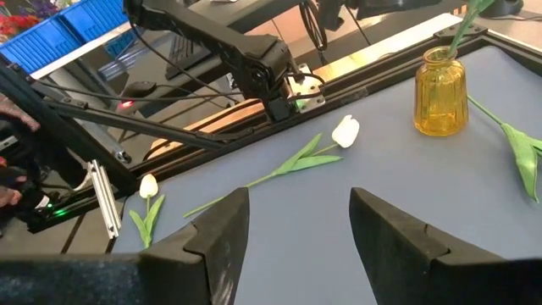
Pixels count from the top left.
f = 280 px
<question>Gripper's trailing side when heading for the yellow vase, camera view: right or left?</question>
<answer>left</answer>
<question>Turn this picture through a full turn: is the yellow vase then on the left or right of it?</question>
<answer>right</answer>
